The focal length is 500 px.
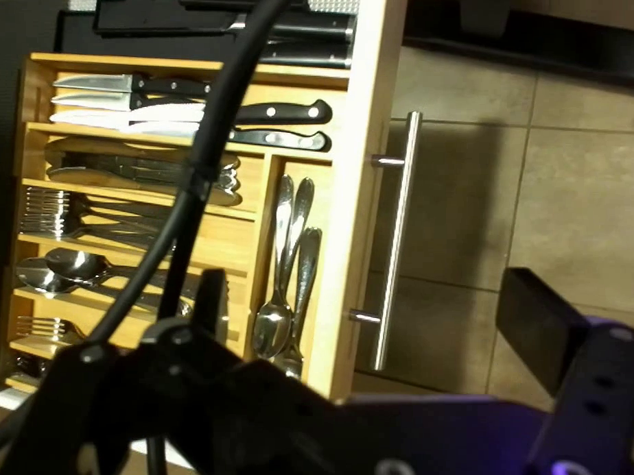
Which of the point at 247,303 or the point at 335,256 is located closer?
the point at 335,256

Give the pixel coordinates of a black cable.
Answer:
(200, 160)

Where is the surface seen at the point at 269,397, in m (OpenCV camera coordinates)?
(-0.008, 0.028, 0.088)

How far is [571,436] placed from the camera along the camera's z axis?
3.16 inches

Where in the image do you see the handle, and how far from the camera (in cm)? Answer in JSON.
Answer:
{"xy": [397, 241], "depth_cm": 40.2}

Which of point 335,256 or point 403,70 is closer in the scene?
point 335,256

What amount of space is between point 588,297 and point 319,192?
822 millimetres

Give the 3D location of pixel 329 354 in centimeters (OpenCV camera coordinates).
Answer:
(0.9, 8.7, 37.7)

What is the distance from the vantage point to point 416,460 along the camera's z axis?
77 mm

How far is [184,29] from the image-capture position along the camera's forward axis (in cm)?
49.4

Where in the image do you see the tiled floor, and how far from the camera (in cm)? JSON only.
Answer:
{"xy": [613, 214], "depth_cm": 104.8}

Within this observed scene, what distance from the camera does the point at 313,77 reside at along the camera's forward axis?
1.482 ft

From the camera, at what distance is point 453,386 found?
1.133 metres

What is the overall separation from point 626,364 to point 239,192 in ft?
1.331

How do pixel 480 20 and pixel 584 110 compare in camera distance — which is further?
pixel 584 110

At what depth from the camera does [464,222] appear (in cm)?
111.8

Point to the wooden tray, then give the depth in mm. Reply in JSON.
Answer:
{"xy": [224, 243], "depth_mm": 492}

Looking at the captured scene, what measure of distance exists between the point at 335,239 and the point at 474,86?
85.6cm

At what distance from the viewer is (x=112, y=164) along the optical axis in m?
0.517

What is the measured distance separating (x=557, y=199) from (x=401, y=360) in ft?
1.549

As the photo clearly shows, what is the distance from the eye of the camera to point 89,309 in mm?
506
